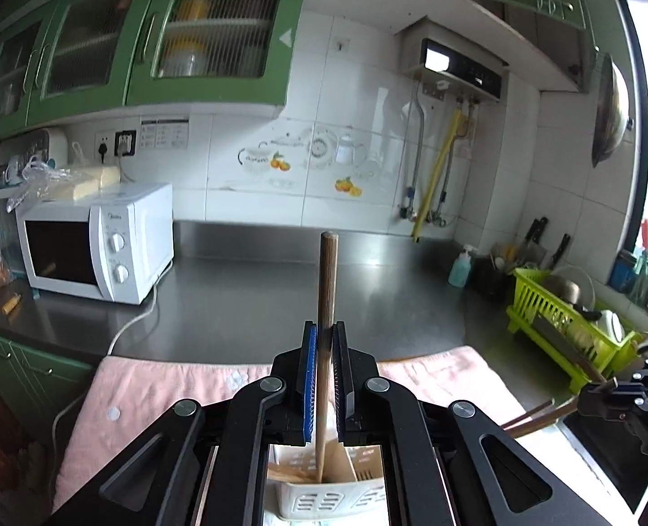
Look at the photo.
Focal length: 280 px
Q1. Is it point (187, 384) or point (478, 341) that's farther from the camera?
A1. point (478, 341)

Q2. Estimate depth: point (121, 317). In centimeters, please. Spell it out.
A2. fifty-one centimetres

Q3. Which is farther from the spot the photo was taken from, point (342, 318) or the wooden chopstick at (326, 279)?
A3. point (342, 318)

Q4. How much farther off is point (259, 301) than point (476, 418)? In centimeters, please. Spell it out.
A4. sixty-four centimetres

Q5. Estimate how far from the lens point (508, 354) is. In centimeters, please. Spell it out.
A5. fifty-nine centimetres

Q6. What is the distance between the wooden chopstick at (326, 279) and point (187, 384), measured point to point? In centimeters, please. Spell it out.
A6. forty-one centimetres

